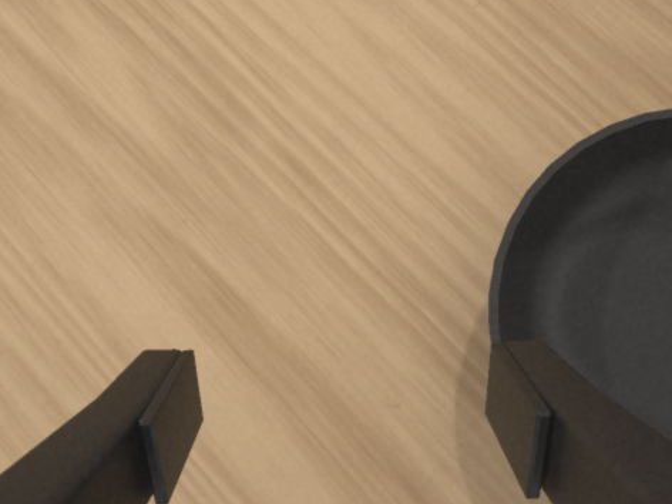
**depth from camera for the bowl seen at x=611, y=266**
0.184 m

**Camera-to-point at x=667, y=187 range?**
0.180 m

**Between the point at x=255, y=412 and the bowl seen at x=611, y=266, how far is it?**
0.156 m

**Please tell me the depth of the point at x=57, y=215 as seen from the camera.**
0.202 m

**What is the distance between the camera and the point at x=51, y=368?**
0.193 m

